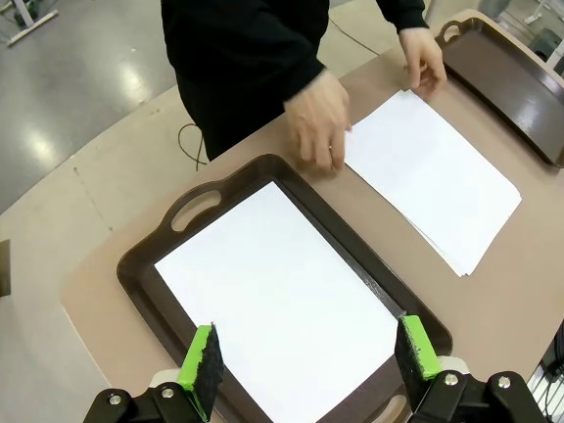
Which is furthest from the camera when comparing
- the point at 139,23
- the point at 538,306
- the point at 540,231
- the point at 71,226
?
the point at 139,23

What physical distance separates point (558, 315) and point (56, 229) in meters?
1.80

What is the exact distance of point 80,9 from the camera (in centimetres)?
211.3

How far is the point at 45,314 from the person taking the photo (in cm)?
125.4

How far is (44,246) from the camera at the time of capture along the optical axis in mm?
1378

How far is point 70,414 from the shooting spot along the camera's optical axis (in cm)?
109.3

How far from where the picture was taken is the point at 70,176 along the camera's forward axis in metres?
1.52

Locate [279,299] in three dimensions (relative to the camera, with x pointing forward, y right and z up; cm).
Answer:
(45.5, -0.4, -11.5)

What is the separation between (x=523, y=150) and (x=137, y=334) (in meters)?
0.76

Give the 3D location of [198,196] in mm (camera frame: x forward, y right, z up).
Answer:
(510, -123, 23)

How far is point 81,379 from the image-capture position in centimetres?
116.2

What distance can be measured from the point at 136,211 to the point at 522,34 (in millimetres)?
3084

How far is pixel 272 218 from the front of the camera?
50.1 cm

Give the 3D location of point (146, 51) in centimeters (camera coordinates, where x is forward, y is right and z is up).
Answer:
(185.8, -80.9, 96.0)

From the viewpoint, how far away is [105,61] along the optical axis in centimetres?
183.4

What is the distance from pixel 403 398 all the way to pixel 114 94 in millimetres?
1926

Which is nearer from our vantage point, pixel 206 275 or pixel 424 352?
pixel 424 352

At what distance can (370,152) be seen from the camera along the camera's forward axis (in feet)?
1.83

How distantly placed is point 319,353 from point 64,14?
118.03 inches

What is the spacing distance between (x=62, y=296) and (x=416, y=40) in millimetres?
697

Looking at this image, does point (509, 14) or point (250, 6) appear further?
point (509, 14)

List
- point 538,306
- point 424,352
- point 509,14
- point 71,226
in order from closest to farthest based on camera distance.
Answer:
point 424,352, point 538,306, point 71,226, point 509,14

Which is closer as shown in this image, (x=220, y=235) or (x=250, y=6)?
(x=250, y=6)
